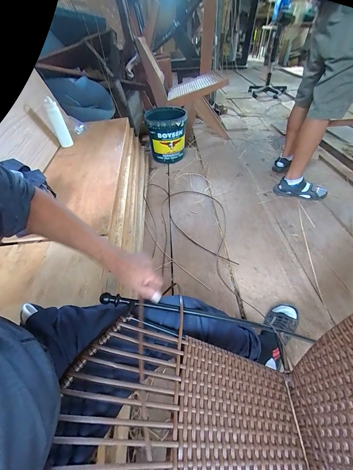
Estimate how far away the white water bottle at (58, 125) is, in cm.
115.4
